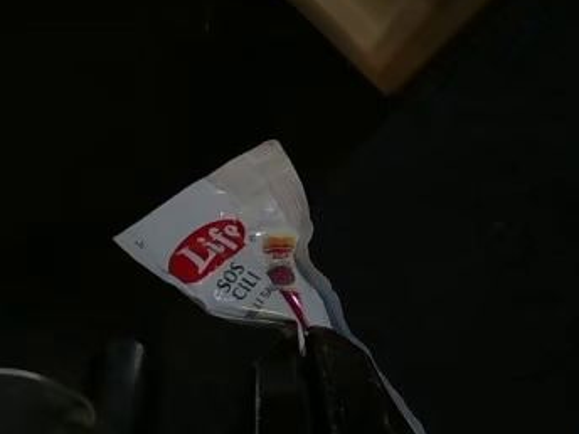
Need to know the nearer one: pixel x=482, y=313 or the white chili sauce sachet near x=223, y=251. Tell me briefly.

The white chili sauce sachet near x=223, y=251 is closer to the camera.

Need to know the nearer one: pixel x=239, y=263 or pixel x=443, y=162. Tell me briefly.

Pixel x=239, y=263 is closer to the camera.

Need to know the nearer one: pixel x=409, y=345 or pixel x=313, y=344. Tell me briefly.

Pixel x=313, y=344 is closer to the camera.

